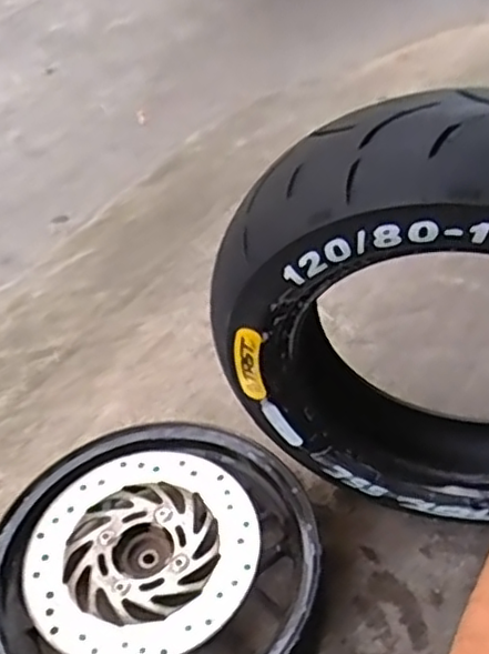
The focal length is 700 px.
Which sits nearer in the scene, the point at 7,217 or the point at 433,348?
the point at 433,348

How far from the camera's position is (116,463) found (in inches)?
28.69

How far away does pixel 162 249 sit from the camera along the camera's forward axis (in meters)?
1.266

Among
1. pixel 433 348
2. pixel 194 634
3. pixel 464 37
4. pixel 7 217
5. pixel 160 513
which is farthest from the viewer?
pixel 464 37

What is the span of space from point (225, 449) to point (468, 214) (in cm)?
41.3

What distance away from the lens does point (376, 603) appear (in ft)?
2.351

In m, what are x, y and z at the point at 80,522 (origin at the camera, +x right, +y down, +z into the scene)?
(-0.157, 0.192, 0.688)

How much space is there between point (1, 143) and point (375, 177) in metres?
1.296

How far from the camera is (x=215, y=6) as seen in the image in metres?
1.962

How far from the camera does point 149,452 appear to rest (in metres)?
0.731

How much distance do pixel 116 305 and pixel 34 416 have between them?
9.30 inches

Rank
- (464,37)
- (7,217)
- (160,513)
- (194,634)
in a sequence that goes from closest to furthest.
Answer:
(194,634)
(160,513)
(7,217)
(464,37)

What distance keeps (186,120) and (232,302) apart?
3.809 ft

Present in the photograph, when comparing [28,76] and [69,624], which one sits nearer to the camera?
[69,624]

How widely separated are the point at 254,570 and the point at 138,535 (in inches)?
4.92

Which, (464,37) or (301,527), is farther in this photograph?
(464,37)

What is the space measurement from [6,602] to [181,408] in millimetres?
361

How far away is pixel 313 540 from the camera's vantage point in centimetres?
67.1

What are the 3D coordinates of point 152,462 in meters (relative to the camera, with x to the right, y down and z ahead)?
(-0.092, 0.141, 0.724)

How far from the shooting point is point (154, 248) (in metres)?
1.271

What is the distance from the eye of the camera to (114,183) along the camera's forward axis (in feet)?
5.115

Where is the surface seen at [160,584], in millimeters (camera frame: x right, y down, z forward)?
(-77, 237, 630)

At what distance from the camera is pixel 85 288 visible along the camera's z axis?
123.4 cm
